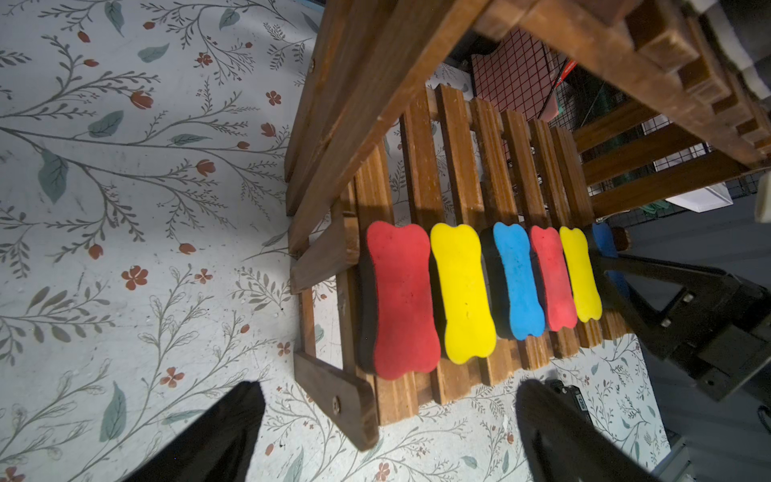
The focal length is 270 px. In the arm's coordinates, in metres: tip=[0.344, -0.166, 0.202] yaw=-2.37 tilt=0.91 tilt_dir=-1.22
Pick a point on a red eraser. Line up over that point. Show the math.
Red eraser: pixel (402, 300)
Going straight down, the gripper lands at: (360, 385)
Offset right in the image ≈ 0.019 m
Offset up in the image ≈ 0.033 m
Image right, in the arm's axes = (cos(yaw), sin(yaw)) = (cos(-2.37), sin(-2.37)) = (-0.717, -0.697)
Image up, in the arm's axes = (-sin(yaw), cos(yaw)) = (0.697, -0.717)
Move = offset right × image right + offset up × image up = 0.019 × (-0.717, -0.697) + 0.033 × (0.697, -0.717) = (0.009, -0.037) m
Target = tip + move = (0.344, -0.166) + (0.009, -0.037) = (0.353, -0.203) m
Length of the move = √(0.009² + (-0.037)²) = 0.038 m
Lined up to begin with (within 0.02 m)? 0.038 ≥ 0.02, so no
